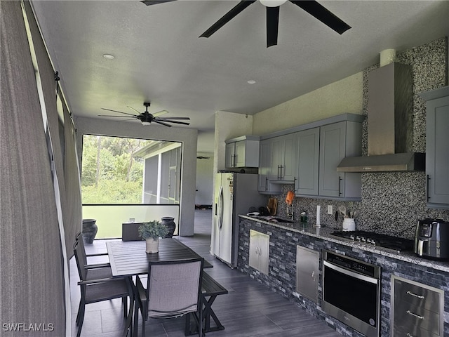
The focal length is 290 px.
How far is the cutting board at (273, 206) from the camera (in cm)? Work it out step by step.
Edges: (273, 197), (271, 215)
Actual size ~ 34.1 cm
Size in the image = sqrt((273 - 271)**2 + (215 - 197)**2) = 18 px
Distance = focal length * actual size / size in the image = 290 * 34.1 / 18 = 549.4 cm
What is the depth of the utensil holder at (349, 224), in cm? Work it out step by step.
Edges: (348, 217), (348, 231)
Actual size ~ 17.2 cm
Size in the image = 231 - 217 = 14 px
Distance = focal length * actual size / size in the image = 290 * 17.2 / 14 = 356.3 cm
